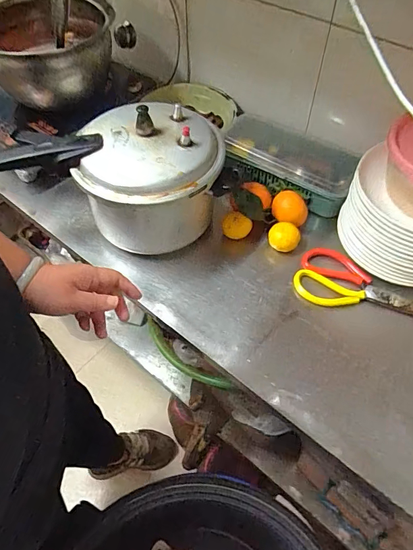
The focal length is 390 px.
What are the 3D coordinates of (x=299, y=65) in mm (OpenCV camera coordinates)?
(195, -443, 826)

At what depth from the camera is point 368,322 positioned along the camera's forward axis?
2.073 feet

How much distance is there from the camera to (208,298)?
2.164ft

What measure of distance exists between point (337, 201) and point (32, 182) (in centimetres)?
61.1

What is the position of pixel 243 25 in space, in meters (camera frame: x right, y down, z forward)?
(0.076, -0.518, 0.812)

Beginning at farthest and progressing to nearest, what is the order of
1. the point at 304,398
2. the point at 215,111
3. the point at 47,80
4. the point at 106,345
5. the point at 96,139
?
the point at 106,345
the point at 215,111
the point at 47,80
the point at 96,139
the point at 304,398

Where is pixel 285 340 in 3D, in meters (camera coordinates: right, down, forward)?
(0.123, 0.101, 0.608)

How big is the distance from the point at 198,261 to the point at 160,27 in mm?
631

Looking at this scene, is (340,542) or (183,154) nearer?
(183,154)

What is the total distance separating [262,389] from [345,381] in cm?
12.5

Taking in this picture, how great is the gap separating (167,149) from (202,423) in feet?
2.055

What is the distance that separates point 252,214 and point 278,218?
0.048m

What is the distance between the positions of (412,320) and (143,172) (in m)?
0.484

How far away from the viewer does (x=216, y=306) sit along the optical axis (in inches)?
25.67

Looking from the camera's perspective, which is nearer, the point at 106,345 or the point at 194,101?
the point at 194,101

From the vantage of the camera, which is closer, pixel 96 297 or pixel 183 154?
pixel 96 297

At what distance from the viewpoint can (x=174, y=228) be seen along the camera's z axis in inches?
25.23

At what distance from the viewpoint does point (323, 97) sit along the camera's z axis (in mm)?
859

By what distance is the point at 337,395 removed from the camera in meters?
0.559

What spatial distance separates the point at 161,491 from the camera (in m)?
0.507

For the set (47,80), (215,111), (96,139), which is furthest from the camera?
(215,111)

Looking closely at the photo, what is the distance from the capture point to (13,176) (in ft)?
2.648

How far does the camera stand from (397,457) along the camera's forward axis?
50.4 centimetres
